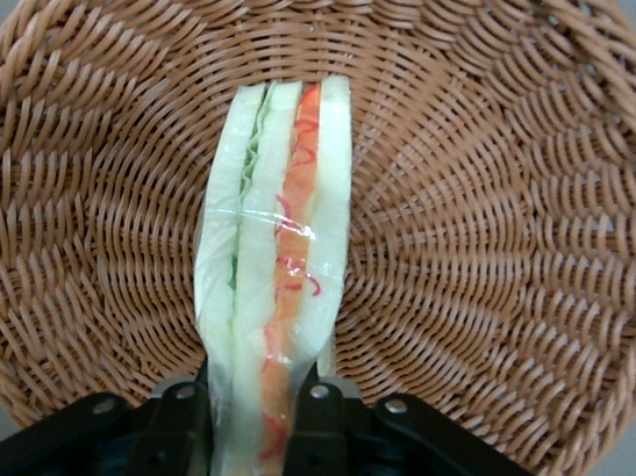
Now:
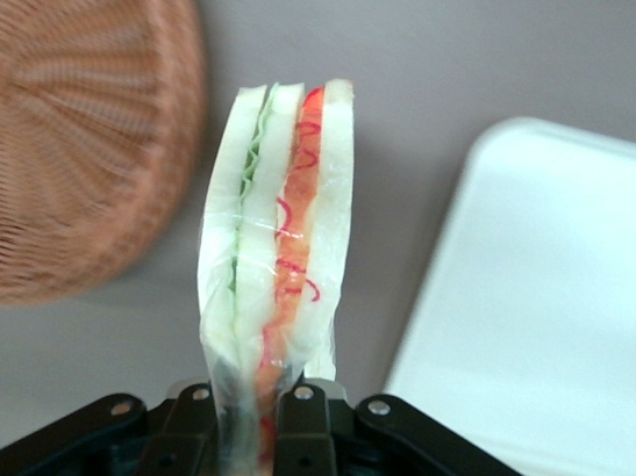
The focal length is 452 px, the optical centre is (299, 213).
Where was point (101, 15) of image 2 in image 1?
[476, 247]
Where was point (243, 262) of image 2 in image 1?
moved
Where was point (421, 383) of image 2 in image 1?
out of view
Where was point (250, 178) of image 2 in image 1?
moved
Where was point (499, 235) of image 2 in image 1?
out of view
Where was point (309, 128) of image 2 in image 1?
moved
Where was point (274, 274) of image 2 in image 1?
moved
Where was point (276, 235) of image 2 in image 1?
moved
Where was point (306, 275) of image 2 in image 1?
moved
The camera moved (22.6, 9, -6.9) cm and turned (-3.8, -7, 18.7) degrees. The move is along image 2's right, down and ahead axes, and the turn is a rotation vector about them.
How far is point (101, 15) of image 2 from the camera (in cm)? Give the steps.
Match in image 1: (476, 247)
Lens distortion: small
Corrected for the turn = (476, 247) rotated by (3.8, 7, -18.7) degrees = (539, 147)
Disparity in x = 539 - 101 = 438 px
Pixels from centre = 539 - 299 = 240 px
Depth = (focal length · move right - pixels from centre · move ahead) / disparity = (452 · 22.6 - 240 · (-6.9)) / 438 = (10215.2 - (-1656)) / 438 = 11871.2 / 438 = 27.1 cm
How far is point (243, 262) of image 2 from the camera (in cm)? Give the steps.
Match in image 1: it moved, so can't triangulate
Depth by eye ≈ 14.2 cm
